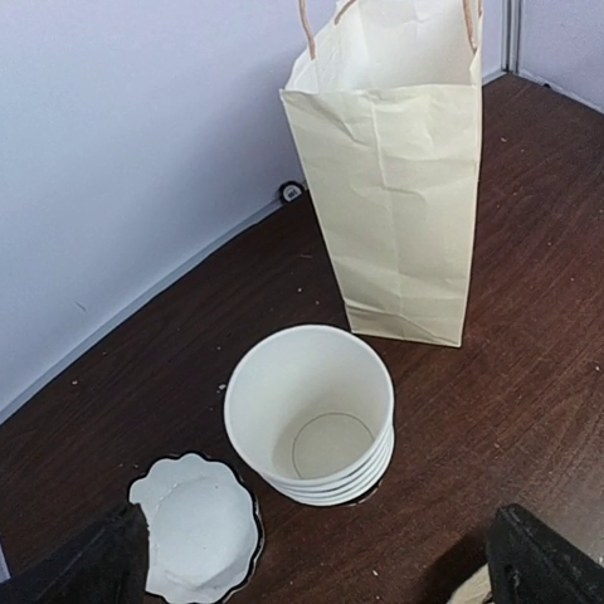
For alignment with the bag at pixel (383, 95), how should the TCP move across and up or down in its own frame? 3.2 centimeters to the right; 10.9 centimeters up.
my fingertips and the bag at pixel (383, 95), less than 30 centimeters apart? Yes.
